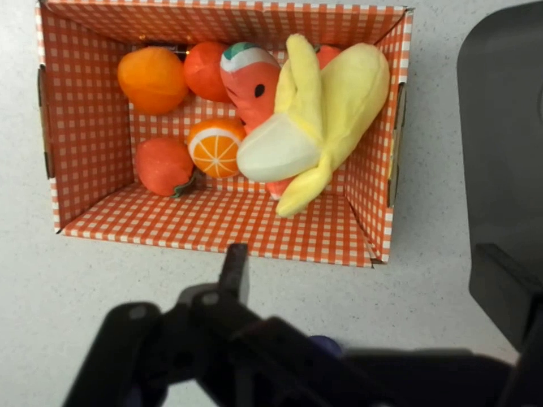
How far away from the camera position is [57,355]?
49.5cm

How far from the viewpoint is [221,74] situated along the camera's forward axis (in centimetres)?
30.7

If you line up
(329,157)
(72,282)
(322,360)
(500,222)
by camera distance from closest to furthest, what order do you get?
(322,360), (329,157), (500,222), (72,282)

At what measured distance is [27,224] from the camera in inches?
17.84

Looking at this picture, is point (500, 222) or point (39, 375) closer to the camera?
point (500, 222)

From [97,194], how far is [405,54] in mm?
277

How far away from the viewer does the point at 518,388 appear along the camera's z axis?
7.3 centimetres

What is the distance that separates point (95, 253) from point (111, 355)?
0.391m

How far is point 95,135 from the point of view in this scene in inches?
14.11

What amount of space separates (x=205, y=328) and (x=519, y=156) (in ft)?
1.245

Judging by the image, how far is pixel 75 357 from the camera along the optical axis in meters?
0.492

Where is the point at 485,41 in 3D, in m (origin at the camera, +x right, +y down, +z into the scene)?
(0.183, -0.139, 0.353)

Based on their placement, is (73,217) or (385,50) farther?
(73,217)

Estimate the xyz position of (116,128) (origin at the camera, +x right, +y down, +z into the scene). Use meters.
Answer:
(-0.141, -0.068, 0.381)

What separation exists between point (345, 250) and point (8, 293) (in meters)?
0.400

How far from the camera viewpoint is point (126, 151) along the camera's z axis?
0.398 meters

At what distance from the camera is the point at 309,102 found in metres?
0.260

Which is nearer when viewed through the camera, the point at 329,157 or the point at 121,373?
the point at 121,373

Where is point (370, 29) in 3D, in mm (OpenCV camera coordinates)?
(69, -121, 287)

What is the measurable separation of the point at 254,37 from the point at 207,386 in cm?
28.2

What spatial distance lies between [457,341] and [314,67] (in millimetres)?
323

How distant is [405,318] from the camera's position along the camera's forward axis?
1.383ft

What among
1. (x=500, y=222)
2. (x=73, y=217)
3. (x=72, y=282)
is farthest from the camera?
(x=72, y=282)
